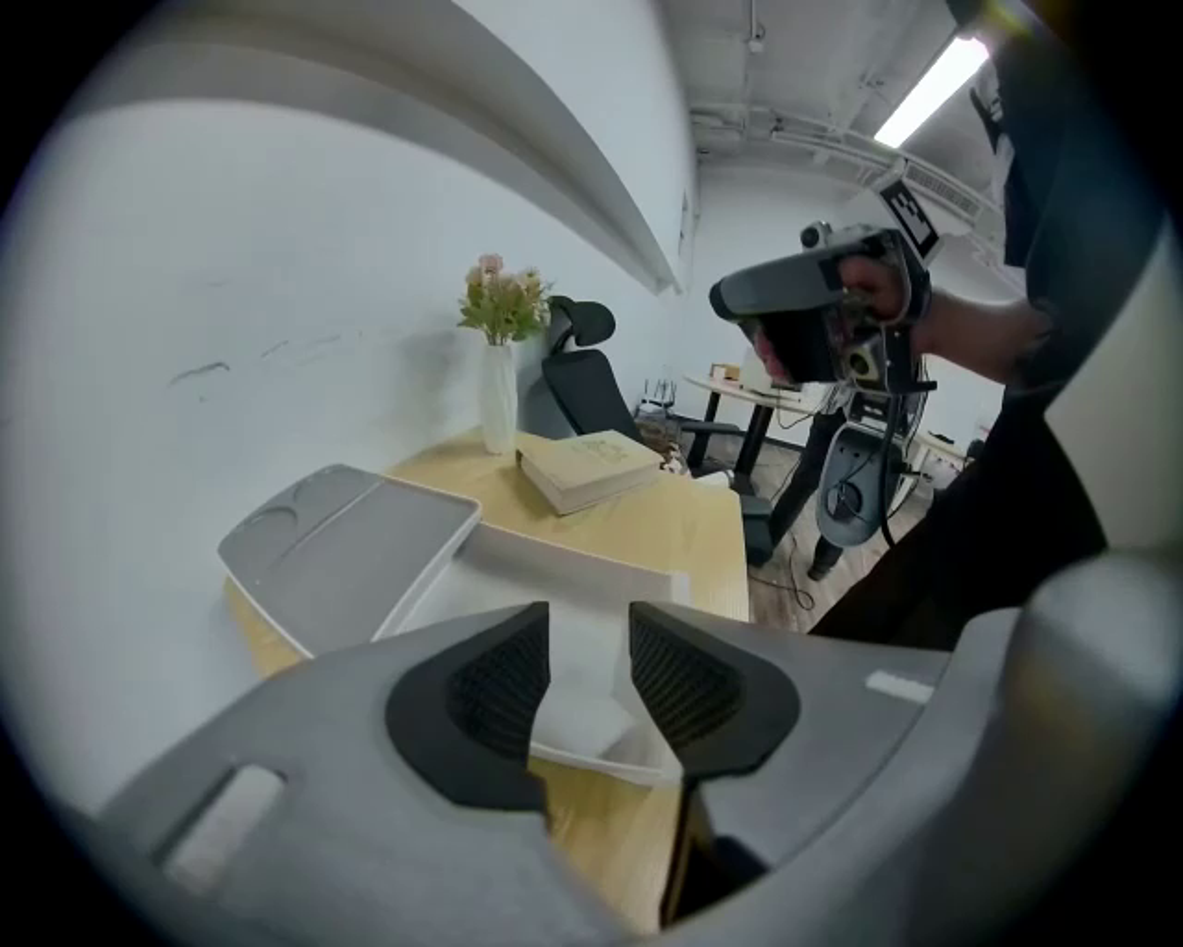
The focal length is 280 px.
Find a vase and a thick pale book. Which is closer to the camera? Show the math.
Vase: at (500, 380), depth ≈ 48.9 cm
Thick pale book: at (577, 472), depth ≈ 44.4 cm
Compare the depths: 44.4 < 48.9
Closer to the camera: thick pale book
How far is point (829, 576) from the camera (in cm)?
119.4
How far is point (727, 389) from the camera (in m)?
1.633
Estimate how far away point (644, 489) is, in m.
0.508
